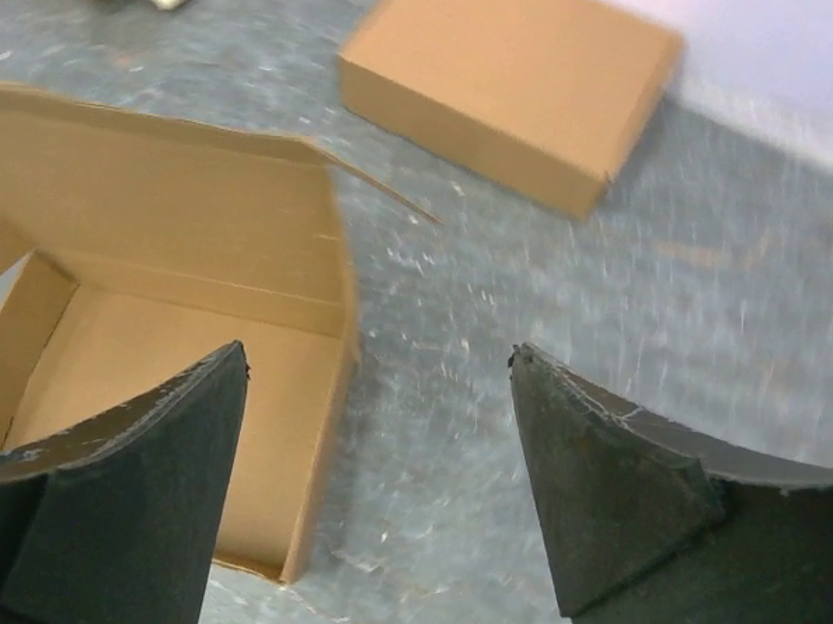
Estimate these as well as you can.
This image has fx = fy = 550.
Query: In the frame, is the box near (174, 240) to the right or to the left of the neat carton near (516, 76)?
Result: Left.
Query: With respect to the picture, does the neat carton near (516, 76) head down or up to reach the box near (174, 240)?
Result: Down.
